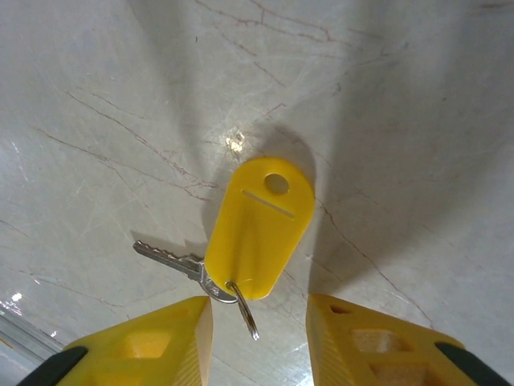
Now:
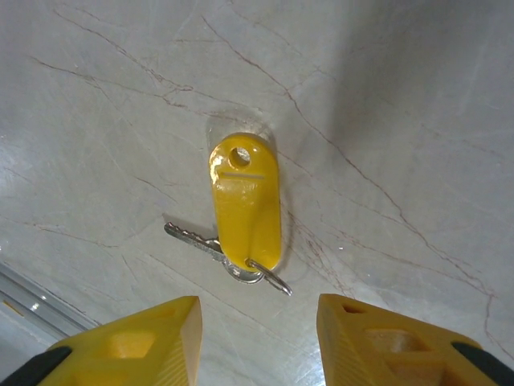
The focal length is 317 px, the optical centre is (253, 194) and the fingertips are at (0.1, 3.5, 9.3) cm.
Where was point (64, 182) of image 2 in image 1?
[67, 243]
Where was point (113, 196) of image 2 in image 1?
[121, 264]
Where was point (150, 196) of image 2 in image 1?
[162, 270]
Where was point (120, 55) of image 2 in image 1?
[139, 143]
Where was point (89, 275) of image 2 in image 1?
[89, 325]
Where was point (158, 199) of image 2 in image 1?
[171, 274]
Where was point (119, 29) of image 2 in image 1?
[140, 120]
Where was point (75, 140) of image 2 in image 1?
[83, 209]
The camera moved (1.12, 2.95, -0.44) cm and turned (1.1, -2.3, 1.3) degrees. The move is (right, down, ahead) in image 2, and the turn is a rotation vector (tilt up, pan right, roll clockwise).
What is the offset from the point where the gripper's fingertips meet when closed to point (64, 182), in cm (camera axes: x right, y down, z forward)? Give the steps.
Same point in image 1: (67, 243)
Lens distortion: small
Corrected for the turn = (67, 243) rotated by (-1.1, 2.3, -1.3) degrees = (84, 252)
Parallax in y = 252 - 182 = 70 px
Pixels from centre = 252 - 194 = 58 px
Depth = (focal length * move down - pixels from centre * move ahead) / parallax = (317 * 2.95 - 58 * (-0.44)) / 70 = (935.15 - (-25.52)) / 70 = 960.67 / 70 = 13.7 cm
Right of the camera = (x - centre x) * depth / focal length = (64 - 253) * 13.7 / 317 = -8.2 cm
Down from the camera = (y - centre y) * depth / focal length = (182 - 194) * 13.7 / 317 = -0.5 cm
Offset = (right, down, depth) - fingertips = (-8.2, -0.5, 13.7) - (0.1, 3.5, 9.3) = (-8.3, -4.0, 4.4) cm
Between the fingers? no
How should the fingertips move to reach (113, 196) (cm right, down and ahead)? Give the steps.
Same point in image 1: (121, 264)
Lens distortion: small
Corrected for the turn = (121, 264) rotated by (-1.1, 2.3, -1.3) degrees = (137, 272)
Parallax in y = 272 - 196 = 76 px
Pixels from centre = 272 - 194 = 78 px
Depth = (focal length * move down - pixels from centre * move ahead) / parallax = (317 * 2.95 - 78 * (-0.44)) / 76 = (935.15 - (-34.32)) / 76 = 969.47 / 76 = 12.8 cm
Right of the camera = (x - centre x) * depth / focal length = (113 - 253) * 12.8 / 317 = -5.7 cm
Down from the camera = (y - centre y) * depth / focal length = (196 - 194) * 12.8 / 317 = 0.1 cm
Offset = (right, down, depth) - fingertips = (-5.7, 0.1, 12.8) - (0.1, 3.5, 9.3) = (-5.8, -3.4, 3.5) cm
Between the fingers? no
